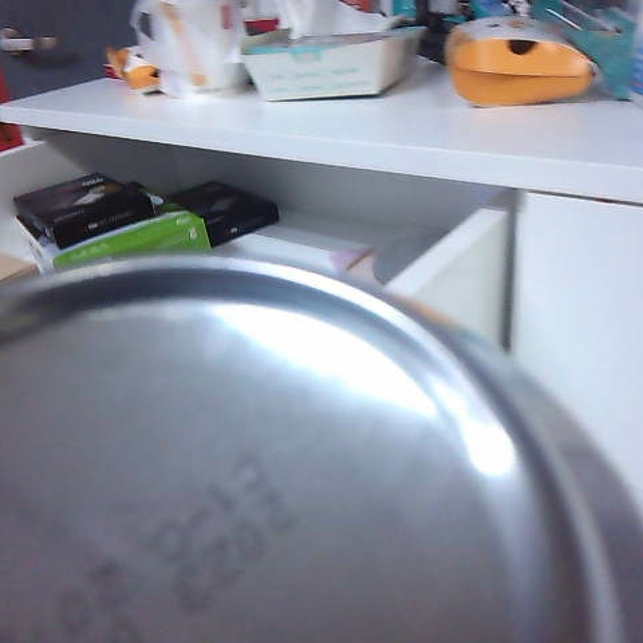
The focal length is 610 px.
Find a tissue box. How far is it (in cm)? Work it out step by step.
Pixel: (361, 63)
Opposite edges: (247, 65), (410, 62)
Span in the image = √((410 - 247)² + (65 - 62)²) = 163 px
True span ≈ 13.9 cm
Distance from the camera = focal length · true span / span in the image = 610 · 13.9 / 163 = 52.0 cm
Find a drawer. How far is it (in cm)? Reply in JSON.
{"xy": [340, 213], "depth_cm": 65.5}
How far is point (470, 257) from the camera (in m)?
0.359
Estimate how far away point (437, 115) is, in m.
0.429
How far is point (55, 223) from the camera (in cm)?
59.2
